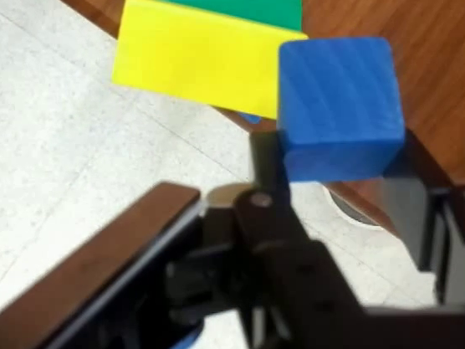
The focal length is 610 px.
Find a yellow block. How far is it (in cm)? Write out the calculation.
Location: (196, 54)
Opposite edges: (196, 100), (216, 13)
Apparent size = √((216 - 196)² + (100 - 13)²) = 89 px
Physical size ≈ 2.8 cm
Distance from the camera = focal length × physical size / apparent size = 610 × 2.8 / 89 = 19.2 cm
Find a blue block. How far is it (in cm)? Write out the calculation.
Location: (341, 127)
Opposite edges: (337, 38), (343, 180)
Apparent size = √((343 - 337)² + (180 - 38)²) = 142 px
Physical size ≈ 4.0 cm
Distance from the camera = focal length × physical size / apparent size = 610 × 4.0 / 142 = 17.2 cm
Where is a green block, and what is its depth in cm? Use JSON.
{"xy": [263, 6], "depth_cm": 20.1}
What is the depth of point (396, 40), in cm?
25.4
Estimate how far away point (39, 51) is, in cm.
92.9
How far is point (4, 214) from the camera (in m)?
0.98
